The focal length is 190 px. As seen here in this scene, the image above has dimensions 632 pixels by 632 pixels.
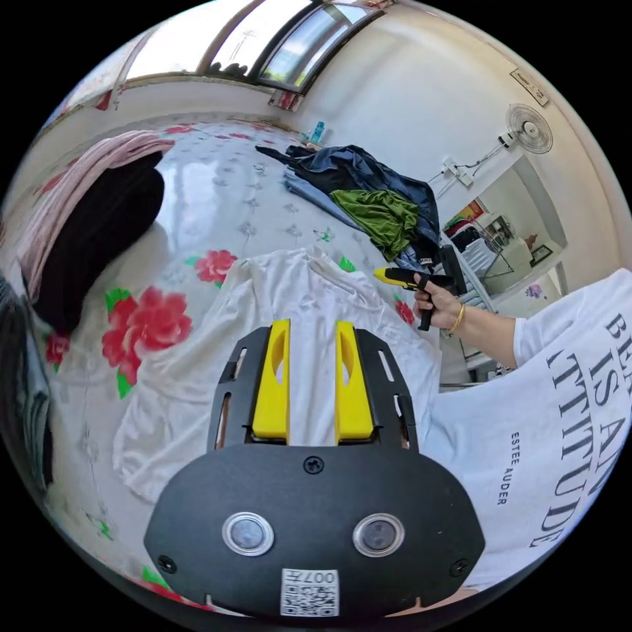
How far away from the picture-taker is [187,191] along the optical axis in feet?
1.138

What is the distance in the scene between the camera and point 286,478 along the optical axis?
0.137 ft

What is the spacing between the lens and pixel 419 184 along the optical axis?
2.627ft

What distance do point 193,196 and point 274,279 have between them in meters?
0.339

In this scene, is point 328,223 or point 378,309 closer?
point 378,309

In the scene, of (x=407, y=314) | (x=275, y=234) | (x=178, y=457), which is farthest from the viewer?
(x=407, y=314)

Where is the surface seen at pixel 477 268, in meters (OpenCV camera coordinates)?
(2.769, -0.905, 2.426)

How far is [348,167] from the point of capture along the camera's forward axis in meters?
0.696

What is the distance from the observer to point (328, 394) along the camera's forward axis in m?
0.285

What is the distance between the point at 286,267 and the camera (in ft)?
1.219

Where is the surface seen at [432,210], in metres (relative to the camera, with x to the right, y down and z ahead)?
(0.653, -0.633, 0.829)

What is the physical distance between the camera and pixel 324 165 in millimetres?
707

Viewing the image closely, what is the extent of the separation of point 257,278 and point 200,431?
266 millimetres

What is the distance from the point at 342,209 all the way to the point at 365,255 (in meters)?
0.260

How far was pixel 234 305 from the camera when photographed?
282mm

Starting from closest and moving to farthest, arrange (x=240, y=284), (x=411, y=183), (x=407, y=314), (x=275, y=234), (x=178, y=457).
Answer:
1. (x=178, y=457)
2. (x=240, y=284)
3. (x=275, y=234)
4. (x=407, y=314)
5. (x=411, y=183)

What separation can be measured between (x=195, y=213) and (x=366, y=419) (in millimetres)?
491

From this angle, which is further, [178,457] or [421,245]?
[421,245]

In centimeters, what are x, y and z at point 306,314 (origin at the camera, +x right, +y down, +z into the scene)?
(-2.1, -1.3, 33.6)

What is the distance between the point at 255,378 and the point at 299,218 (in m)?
0.522

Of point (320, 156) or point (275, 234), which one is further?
point (320, 156)

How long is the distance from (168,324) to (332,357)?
0.887 ft

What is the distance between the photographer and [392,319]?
440 millimetres
